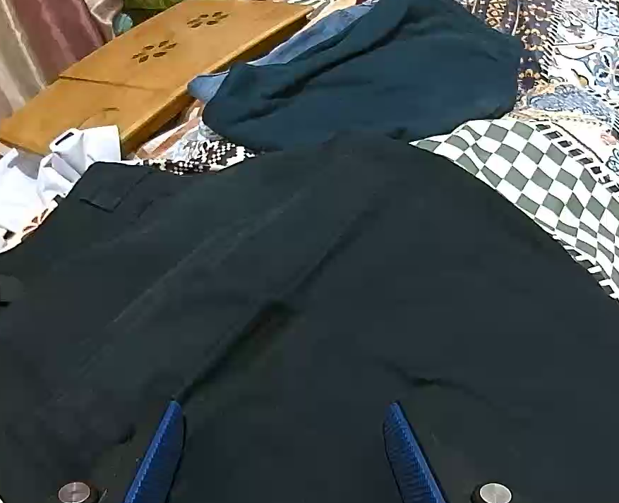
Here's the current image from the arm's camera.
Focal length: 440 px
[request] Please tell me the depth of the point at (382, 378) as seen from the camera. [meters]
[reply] Roughly 0.139 m.
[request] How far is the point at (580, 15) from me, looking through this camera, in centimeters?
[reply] Roughly 50.0 cm.
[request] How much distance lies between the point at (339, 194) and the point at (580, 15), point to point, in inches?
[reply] Roughly 23.9 in.
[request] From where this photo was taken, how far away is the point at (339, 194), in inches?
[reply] Roughly 7.9 in.
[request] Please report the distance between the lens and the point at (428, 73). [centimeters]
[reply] Roughly 41.6 cm.
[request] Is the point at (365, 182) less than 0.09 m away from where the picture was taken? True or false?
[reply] False.
